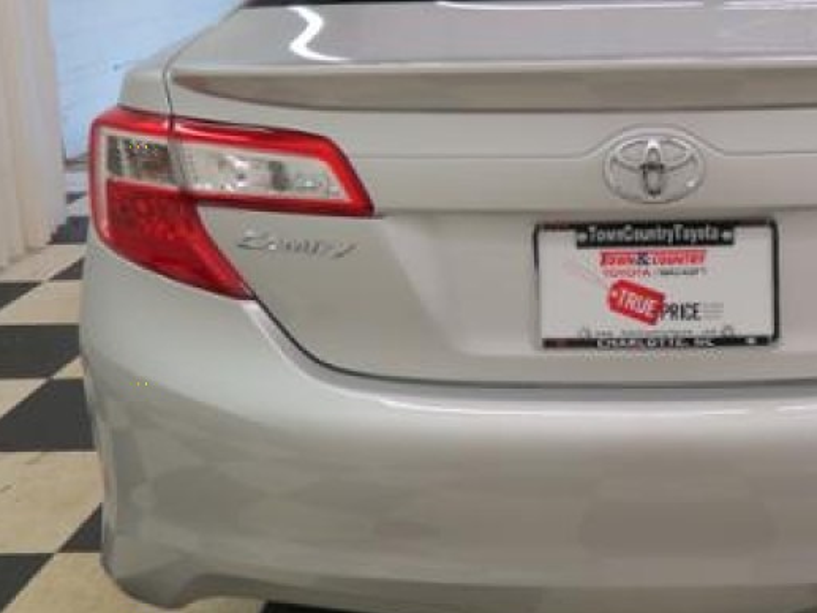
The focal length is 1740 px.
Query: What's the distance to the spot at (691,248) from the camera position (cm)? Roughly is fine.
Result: 240 cm, roughly.
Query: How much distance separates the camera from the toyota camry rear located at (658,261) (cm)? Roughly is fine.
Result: I'd say 241 cm.
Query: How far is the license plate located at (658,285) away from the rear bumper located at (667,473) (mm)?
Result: Roughly 257 mm.
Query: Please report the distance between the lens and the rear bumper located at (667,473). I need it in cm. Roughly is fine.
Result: It's about 238 cm away.
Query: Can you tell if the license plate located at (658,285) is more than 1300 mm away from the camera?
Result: yes
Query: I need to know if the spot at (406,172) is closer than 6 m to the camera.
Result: yes
